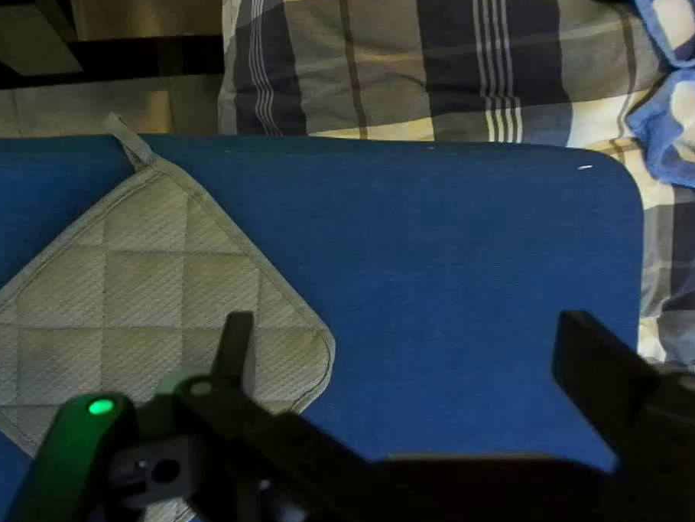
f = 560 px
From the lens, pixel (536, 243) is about 500 mm away.
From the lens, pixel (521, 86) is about 643 mm away.
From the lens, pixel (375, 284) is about 446 mm away.
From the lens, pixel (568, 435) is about 540 mm away.
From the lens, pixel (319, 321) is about 423 mm away.
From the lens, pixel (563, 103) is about 657 mm away.
